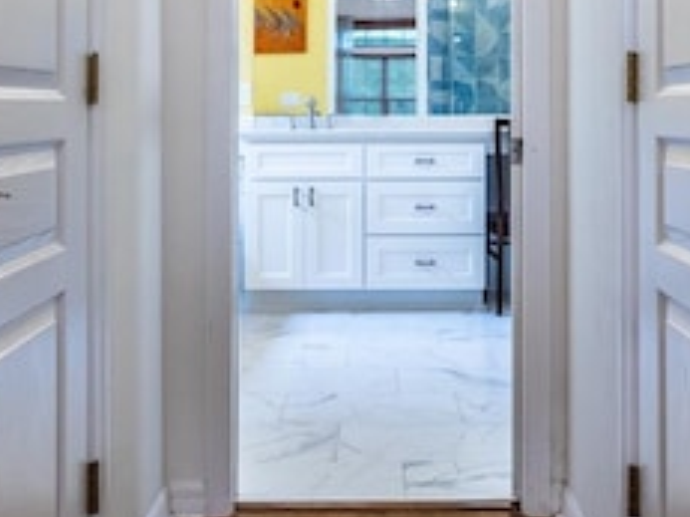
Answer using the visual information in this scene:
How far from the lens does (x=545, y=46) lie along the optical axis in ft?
7.50

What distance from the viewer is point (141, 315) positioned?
7.08 feet

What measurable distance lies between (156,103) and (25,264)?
0.87m

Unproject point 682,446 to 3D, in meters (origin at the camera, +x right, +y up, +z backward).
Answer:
(0.52, -0.28, -1.48)

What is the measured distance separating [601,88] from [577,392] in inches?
29.3

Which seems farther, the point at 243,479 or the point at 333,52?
the point at 333,52

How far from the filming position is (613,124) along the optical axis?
5.83ft

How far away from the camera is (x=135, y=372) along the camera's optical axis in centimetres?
211

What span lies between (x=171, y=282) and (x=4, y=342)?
0.98 meters

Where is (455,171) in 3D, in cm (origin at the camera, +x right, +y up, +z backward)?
(56, 45, -477)

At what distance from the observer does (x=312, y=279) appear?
16.0 ft

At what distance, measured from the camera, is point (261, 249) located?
4.88 meters

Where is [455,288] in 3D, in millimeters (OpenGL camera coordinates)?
(565, -136, -4862)

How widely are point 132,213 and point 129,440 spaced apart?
47cm

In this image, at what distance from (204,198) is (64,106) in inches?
31.9

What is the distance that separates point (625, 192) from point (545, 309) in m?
0.73

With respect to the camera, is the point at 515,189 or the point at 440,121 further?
the point at 440,121

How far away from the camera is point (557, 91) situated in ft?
7.56

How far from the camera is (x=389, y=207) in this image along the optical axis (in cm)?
480

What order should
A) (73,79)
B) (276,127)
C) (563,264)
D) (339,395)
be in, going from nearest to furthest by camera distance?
(73,79), (563,264), (339,395), (276,127)

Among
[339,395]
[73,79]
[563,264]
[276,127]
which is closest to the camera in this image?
[73,79]

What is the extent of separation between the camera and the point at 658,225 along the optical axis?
5.13 feet

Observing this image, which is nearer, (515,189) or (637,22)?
(637,22)
